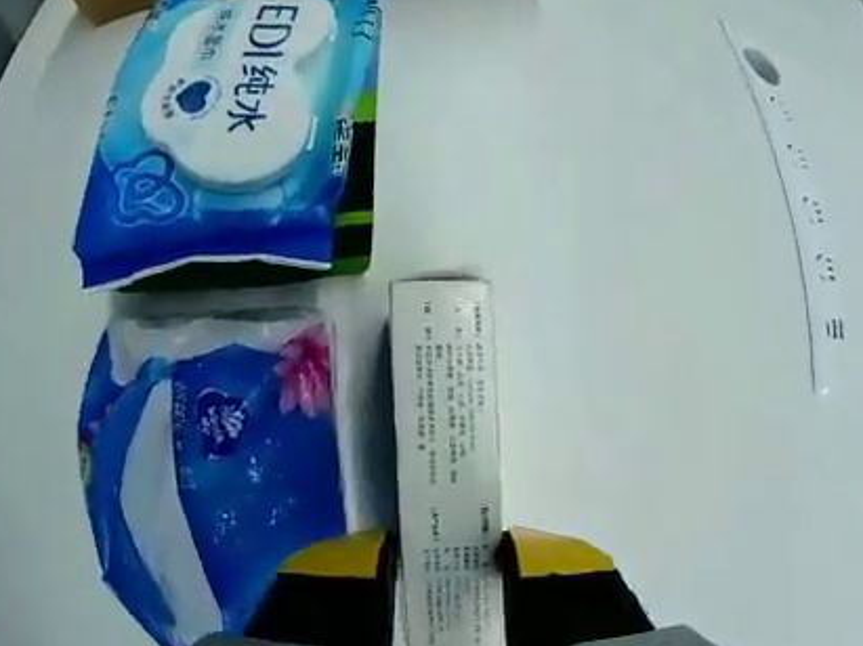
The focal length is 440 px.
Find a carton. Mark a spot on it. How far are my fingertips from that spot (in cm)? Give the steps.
Where the fingertips would meet: at (484, 518), depth ≈ 12.8 cm
Carton: at (446, 475), depth ≈ 11.2 cm
Forward = object depth - fingertip depth = 11.2 - 12.8 = -1.6 cm
Right of the fingertips ≈ -1.2 cm
Down from the fingertips ≈ -2.0 cm
Total distance = √(forward² + right² + down²) = √((-1.6)² + (-1.2)² + (-2.0)²) = 2.8 cm
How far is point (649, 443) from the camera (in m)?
0.19
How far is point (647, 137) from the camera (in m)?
0.20
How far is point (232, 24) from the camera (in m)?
0.14
